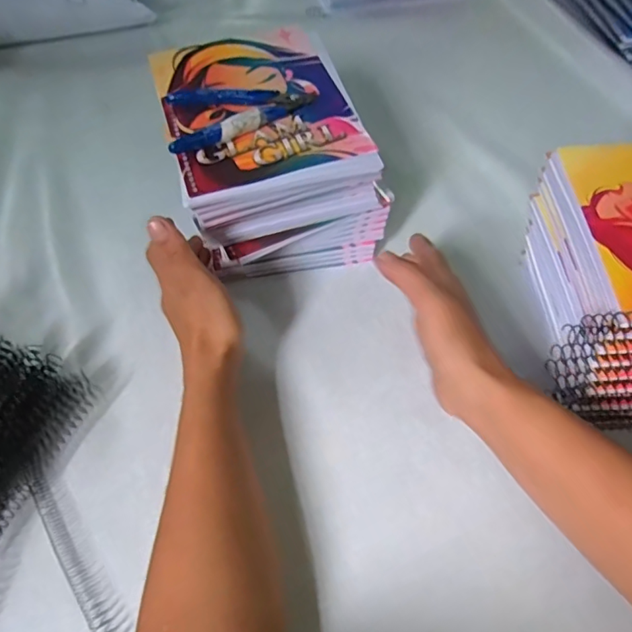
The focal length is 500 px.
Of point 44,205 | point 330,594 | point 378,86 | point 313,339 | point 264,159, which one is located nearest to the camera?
point 330,594

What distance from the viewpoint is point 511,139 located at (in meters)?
0.55

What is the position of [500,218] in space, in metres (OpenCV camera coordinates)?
(0.176, -0.093, 0.481)

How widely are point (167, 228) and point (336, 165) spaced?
0.13 metres

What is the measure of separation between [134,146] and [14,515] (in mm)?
394

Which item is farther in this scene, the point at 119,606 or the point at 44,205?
the point at 44,205

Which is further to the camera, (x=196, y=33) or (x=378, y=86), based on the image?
(x=196, y=33)

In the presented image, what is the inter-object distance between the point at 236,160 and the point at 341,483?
25.0 centimetres

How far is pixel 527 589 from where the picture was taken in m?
0.31

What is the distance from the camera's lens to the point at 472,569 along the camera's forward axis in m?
0.33

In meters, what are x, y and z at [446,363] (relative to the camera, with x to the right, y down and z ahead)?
(0.076, 0.028, 0.294)

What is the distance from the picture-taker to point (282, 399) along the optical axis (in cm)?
39.2

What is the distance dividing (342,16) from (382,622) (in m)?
0.71

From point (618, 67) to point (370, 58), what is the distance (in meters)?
0.29

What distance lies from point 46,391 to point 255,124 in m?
0.26

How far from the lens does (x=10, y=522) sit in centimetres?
34.6

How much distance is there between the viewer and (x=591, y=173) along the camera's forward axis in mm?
343

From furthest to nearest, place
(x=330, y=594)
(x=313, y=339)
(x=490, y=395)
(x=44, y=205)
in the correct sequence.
(x=44, y=205), (x=313, y=339), (x=330, y=594), (x=490, y=395)

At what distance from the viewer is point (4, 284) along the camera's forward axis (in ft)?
1.52

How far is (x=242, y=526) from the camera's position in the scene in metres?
0.30

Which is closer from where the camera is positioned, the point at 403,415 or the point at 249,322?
the point at 403,415

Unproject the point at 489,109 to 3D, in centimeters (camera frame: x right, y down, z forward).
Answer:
(19.5, -23.2, 56.8)

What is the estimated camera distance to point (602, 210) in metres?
0.33
